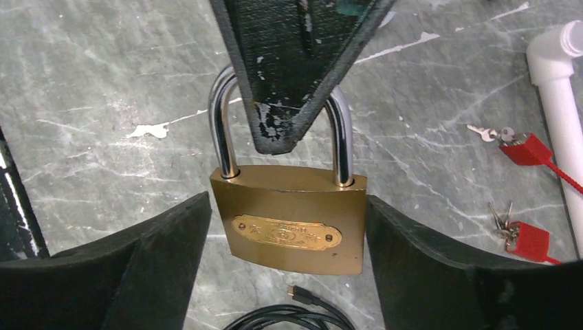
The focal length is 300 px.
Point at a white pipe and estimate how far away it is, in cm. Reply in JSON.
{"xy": [555, 47], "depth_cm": 28.5}
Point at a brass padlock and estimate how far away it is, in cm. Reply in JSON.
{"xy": [292, 207], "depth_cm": 12.0}
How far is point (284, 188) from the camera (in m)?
0.118
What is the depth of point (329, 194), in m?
0.115
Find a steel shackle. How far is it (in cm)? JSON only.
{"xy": [225, 82], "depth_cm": 10.4}
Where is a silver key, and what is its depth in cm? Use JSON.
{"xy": [485, 132], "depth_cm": 31.9}
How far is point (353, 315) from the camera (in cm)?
30.3
